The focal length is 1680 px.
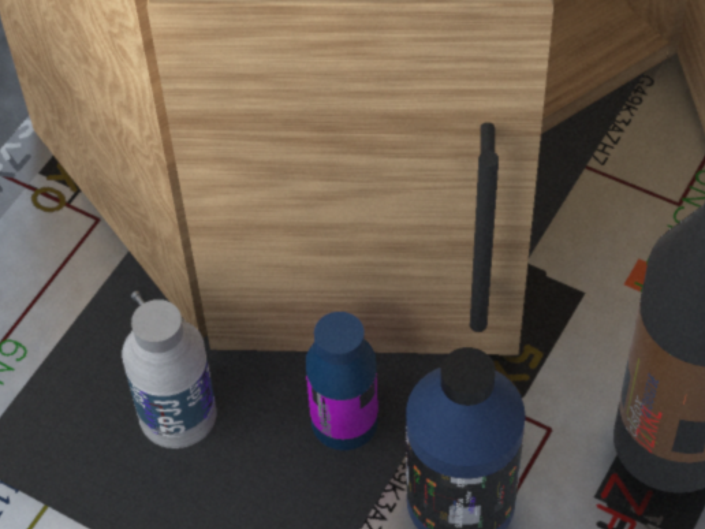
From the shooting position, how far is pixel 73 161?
1.180 m

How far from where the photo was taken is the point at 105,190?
3.737 ft

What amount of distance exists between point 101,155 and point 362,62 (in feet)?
0.905

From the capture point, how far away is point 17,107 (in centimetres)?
207.5

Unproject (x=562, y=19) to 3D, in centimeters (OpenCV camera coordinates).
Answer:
(15.6, -18.2, 126.1)

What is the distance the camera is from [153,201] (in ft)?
3.420

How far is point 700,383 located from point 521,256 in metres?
0.137

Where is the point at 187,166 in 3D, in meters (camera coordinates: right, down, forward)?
(-0.094, -0.056, 0.958)

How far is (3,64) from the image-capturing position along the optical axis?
211.6 cm

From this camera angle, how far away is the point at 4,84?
2097 millimetres

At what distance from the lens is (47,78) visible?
3.663 feet

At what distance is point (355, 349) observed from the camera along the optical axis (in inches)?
39.25
